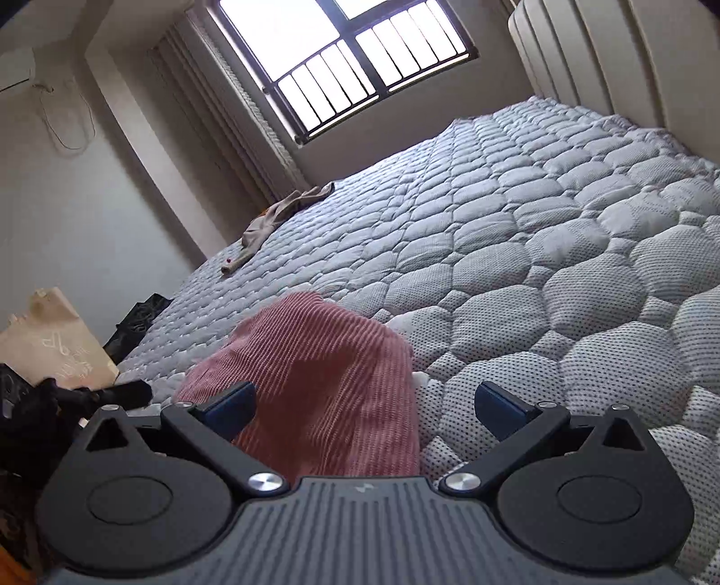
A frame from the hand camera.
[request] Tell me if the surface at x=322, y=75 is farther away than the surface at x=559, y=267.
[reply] Yes
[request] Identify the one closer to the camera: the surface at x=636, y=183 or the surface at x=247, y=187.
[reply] surface at x=636, y=183
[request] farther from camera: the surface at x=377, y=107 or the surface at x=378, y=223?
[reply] surface at x=377, y=107
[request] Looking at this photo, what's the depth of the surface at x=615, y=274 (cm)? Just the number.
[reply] 17.2
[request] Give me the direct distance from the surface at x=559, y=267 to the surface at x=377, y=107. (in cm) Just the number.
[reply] 198.9
